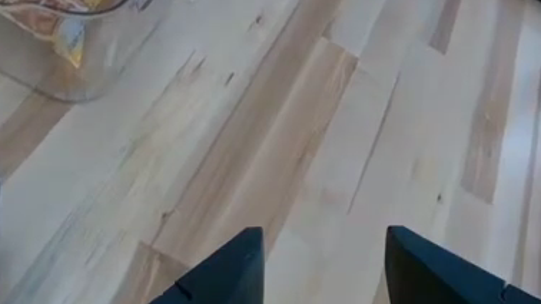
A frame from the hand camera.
In the depth comparison of the spot at pixel (202,158) and the spot at pixel (454,224), the closer one is the spot at pixel (202,158).
In camera coordinates, the spot at pixel (507,238) has a depth of 0.426 m.
Weighing the spot at pixel (488,177) against the spot at pixel (169,65) for camera distance, the nearer is the spot at pixel (169,65).
The spot at pixel (428,179) has a depth from the camera of 0.425 m.
The range from the camera to the spot at pixel (159,72) is 0.377 m.
